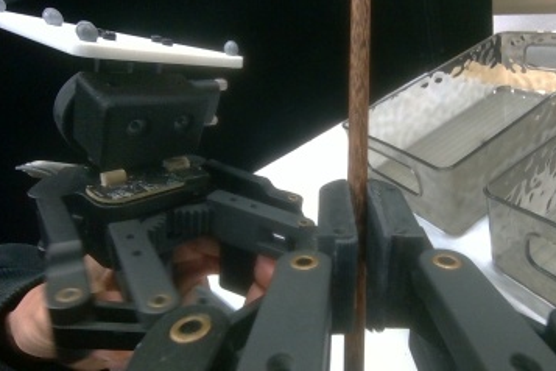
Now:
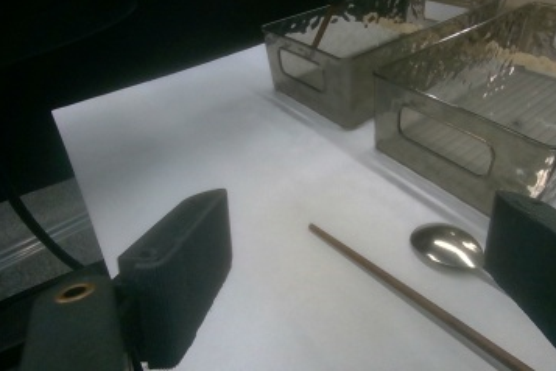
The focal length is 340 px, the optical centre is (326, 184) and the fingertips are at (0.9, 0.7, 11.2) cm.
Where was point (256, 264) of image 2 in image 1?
out of view
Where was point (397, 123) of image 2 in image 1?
[526, 252]
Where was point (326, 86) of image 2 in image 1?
[422, 190]
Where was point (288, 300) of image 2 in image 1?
out of view
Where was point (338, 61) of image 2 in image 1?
[436, 170]
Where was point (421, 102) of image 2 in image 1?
out of view
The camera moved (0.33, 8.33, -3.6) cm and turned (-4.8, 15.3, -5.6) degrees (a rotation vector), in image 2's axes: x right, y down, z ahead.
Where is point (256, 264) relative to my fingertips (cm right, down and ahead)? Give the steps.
Same point in image 1: out of view, so can't triangulate
Depth ≈ 23.9 cm
Right of the camera = (x - centre x) · depth / focal length = (256 - 326) · 23.9 / 340 = -4.9 cm
Down from the camera = (y - centre y) · depth / focal length = (264 - 184) · 23.9 / 340 = 5.6 cm
Offset = (right, down, depth) - fingertips = (-4.9, 5.6, 23.9) - (0.9, 0.7, 11.2) = (-5.8, 4.9, 12.7) cm
Would closing now pinch that exact spot? no
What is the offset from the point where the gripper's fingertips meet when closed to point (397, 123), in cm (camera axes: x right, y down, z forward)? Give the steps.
Same point in image 1: (526, 252)
Lens distortion: small
With the camera's turn undone = (526, 252) rotated by (4.8, -15.3, 5.6) degrees = (411, 230)
Parallax in y = 230 - 123 = 107 px
Pixels from centre = 230 - 184 = 46 px
Depth = (focal length · move down - pixels from centre · move ahead) / parallax = (340 · 8.33 - 46 · (-3.6)) / 107 = (2832.2 - (-165.6)) / 107 = 2997.8 / 107 = 28.0 cm
Right of the camera = (x - centre x) · depth / focal length = (397 - 326) · 28.0 / 340 = 5.8 cm
Down from the camera = (y - centre y) · depth / focal length = (123 - 184) · 28.0 / 340 = -5.0 cm
Offset = (right, down, depth) - fingertips = (5.8, -5.0, 28.0) - (0.9, 0.7, 11.2) = (4.9, -5.7, 16.8) cm
Would closing now pinch that exact spot? no
